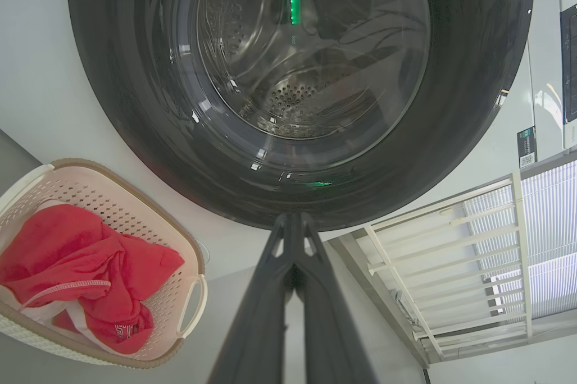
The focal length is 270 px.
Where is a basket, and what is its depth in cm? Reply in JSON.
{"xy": [72, 181], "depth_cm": 39.5}
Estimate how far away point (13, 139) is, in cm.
41.4
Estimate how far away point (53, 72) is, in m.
0.35
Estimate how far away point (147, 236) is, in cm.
47.7
